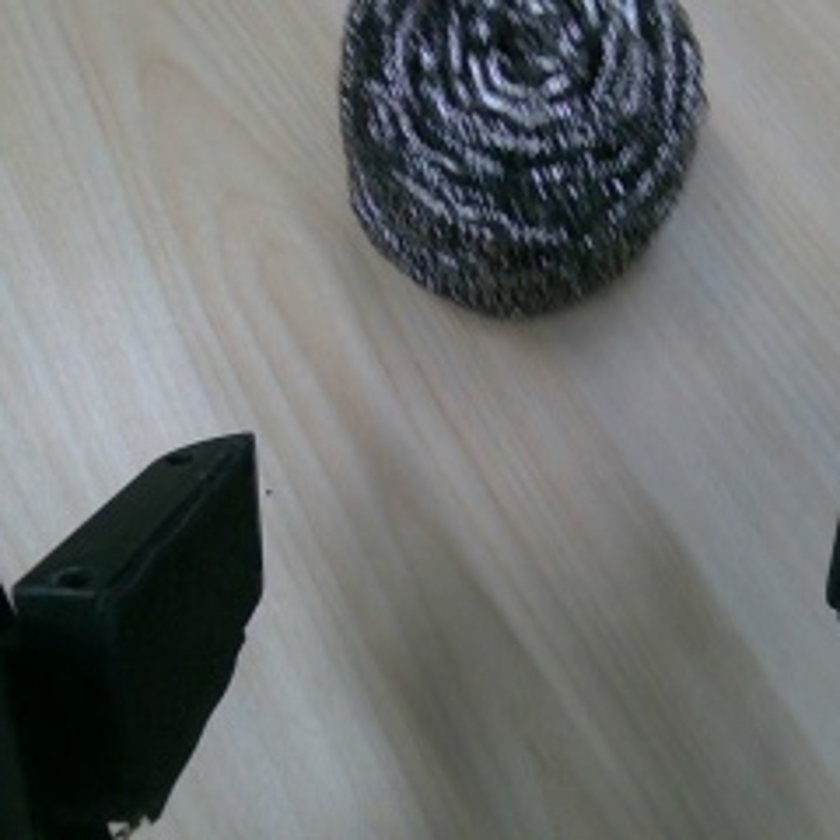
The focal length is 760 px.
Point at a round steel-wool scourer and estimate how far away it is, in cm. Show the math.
Position in the image: (519, 103)
Endpoints: (348, 159), (687, 159)
Size in the image = 687 - 348 = 339 px
Actual size ≈ 5.3 cm
Depth = focal length * actual size / size in the image = 760 * 5.3 / 339 = 11.9 cm
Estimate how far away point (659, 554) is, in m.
0.134
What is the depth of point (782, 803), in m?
0.125
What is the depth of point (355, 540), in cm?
13.6
